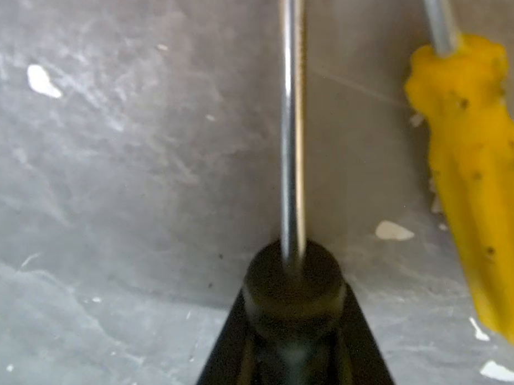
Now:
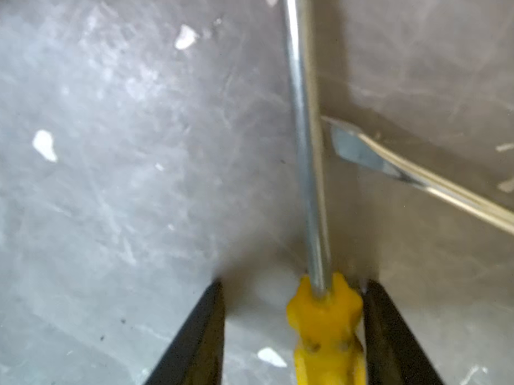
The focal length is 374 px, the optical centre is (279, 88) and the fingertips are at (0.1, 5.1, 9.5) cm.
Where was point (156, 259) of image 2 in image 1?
[216, 165]
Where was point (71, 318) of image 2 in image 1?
[170, 276]
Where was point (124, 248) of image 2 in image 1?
[178, 167]
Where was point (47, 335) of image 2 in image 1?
[157, 305]
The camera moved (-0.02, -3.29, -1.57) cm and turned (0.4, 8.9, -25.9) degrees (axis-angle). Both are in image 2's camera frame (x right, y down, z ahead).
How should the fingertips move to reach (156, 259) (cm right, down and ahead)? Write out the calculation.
Same point in image 1: (216, 165)
Lens distortion: small
With the camera's turn undone = (216, 165) rotated by (-0.4, -8.9, 25.9) degrees = (126, 121)
Shift in y = 121 - 259 = -138 px
Pixels from centre = 121 - 88 = 33 px
Depth = (focal length × move down - pixels from centre × move ahead) / shift = (374 × (-3.29) - 33 × (-1.57)) / (-138) = (-1230.46 - (-51.81)) / (-138) = -1178.65 / (-138) = 8.5 cm
Right of the camera ≈ -2.8 cm
Down from the camera ≈ 3.7 cm
From the fingertips = (right, down, depth) - fingertips = (-2.8, 3.7, 8.5) - (0.1, 5.1, 9.5) = (-2.9, -1.4, -1.0) cm
Between the fingers? maybe
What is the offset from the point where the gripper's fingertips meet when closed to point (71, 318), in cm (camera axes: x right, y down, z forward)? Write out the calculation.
Same point in image 1: (170, 276)
Lens distortion: small
With the camera's turn undone = (170, 276) rotated by (-0.4, -8.9, 25.9) degrees = (25, 208)
Shift in y = 208 - 318 = -110 px
Pixels from centre = 208 - 88 = 120 px
Depth = (focal length × move down - pixels from centre × move ahead) / shift = (374 × (-3.29) - 120 × (-1.57)) / (-110) = (-1230.46 - (-188.4)) / (-110) = -1042.06 / (-110) = 9.5 cm
Right of the camera ≈ -5.3 cm
Down from the camera ≈ 5.5 cm
From the fingertips = (right, down, depth) - fingertips = (-5.3, 5.5, 9.5) - (0.1, 5.1, 9.5) = (-5.4, 0.4, 0.0) cm
Between the fingers? no
